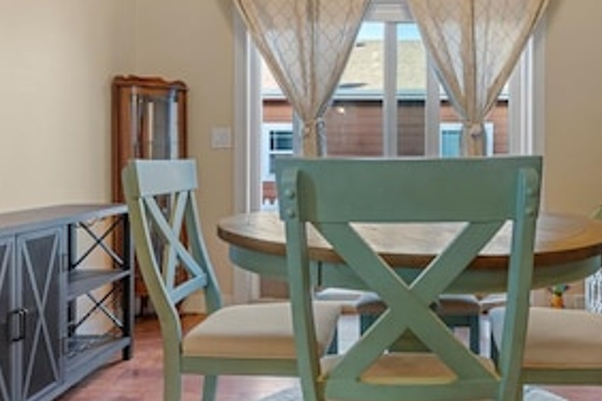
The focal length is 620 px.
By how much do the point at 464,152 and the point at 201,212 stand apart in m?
1.64

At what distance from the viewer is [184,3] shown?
3.86 m

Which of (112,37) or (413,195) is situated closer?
(413,195)

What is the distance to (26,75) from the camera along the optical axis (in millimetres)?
2844

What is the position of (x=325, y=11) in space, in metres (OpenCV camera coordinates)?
(0.16, -1.12, 3.62)

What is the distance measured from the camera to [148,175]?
1.97 m

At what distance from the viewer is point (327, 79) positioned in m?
3.66

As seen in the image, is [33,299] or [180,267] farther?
[180,267]

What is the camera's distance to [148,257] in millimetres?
1858

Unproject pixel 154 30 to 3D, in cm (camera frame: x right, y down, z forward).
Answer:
(-86, -104, 392)

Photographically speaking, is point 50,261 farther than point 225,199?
No

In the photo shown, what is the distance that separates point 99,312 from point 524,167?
2619 mm

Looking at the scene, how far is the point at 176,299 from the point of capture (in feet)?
6.59

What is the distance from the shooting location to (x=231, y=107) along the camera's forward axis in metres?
3.89

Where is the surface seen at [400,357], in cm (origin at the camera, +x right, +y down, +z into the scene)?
(23, 35, 141)

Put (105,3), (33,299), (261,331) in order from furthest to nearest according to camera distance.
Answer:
(105,3) → (33,299) → (261,331)

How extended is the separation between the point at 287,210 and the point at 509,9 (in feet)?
9.64

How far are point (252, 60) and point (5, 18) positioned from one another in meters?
1.52

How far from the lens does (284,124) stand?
13.1 feet

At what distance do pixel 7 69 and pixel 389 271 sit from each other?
2.18m

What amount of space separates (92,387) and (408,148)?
2176 mm

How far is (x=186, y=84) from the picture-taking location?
12.8 feet

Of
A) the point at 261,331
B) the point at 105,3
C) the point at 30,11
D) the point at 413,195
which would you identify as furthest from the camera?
the point at 105,3
